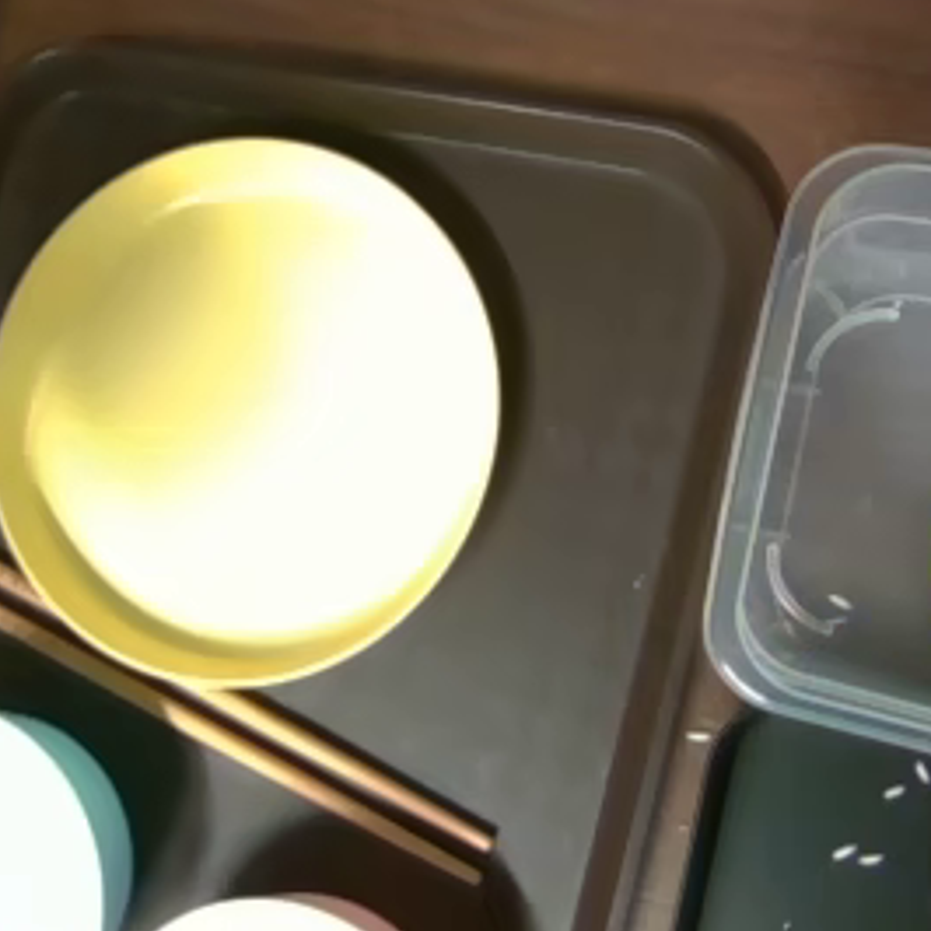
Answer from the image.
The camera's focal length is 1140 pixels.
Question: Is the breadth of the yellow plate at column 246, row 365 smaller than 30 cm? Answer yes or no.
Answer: Yes

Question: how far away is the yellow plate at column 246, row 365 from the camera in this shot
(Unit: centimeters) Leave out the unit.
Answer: 40.2

